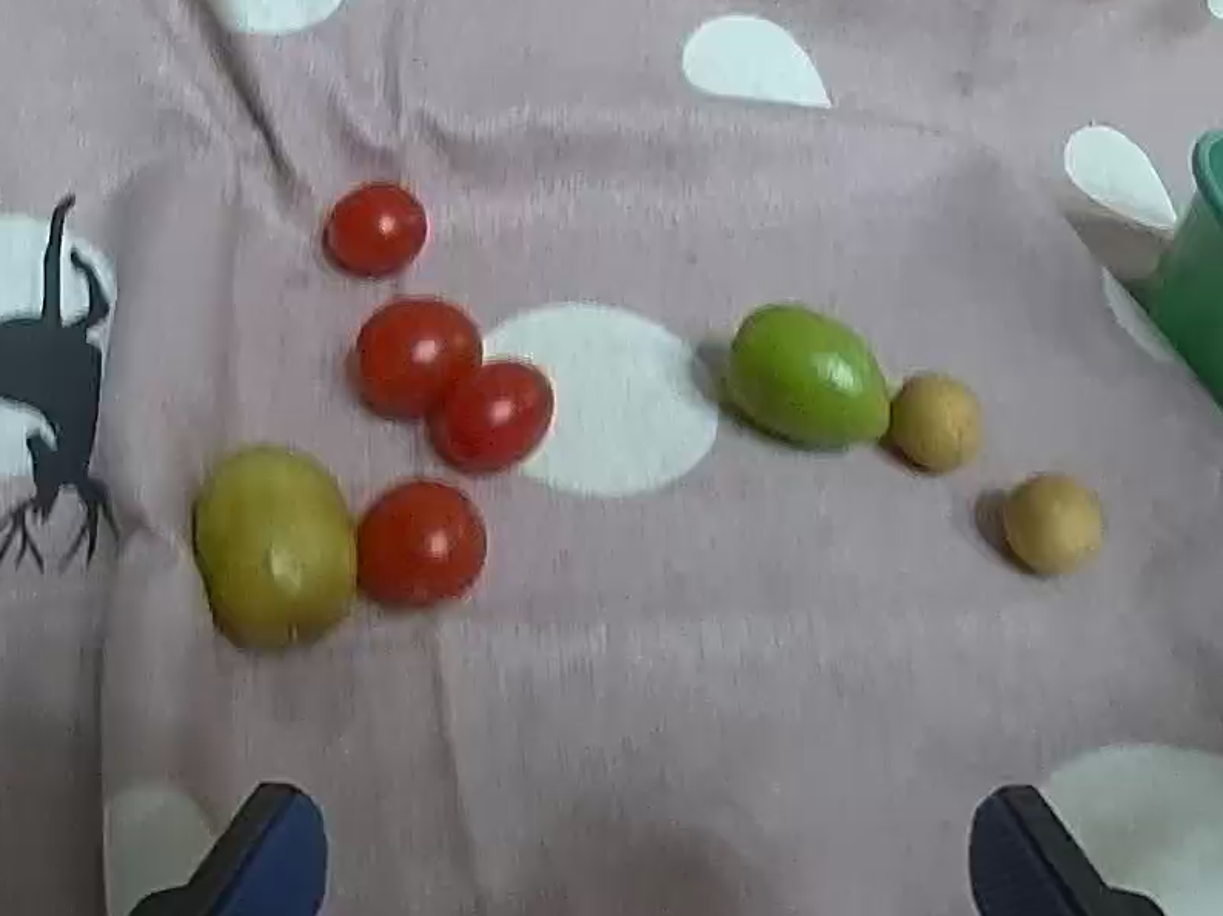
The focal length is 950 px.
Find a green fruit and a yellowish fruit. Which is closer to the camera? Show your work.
Green fruit: at (806, 376), depth ≈ 23.4 cm
Yellowish fruit: at (274, 536), depth ≈ 17.0 cm
Compare the depths: 17.0 < 23.4
Closer to the camera: yellowish fruit
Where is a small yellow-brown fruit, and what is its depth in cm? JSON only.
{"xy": [1054, 522], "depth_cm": 22.5}
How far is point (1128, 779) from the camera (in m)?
0.192
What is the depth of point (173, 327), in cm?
19.0
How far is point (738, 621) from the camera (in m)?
0.213
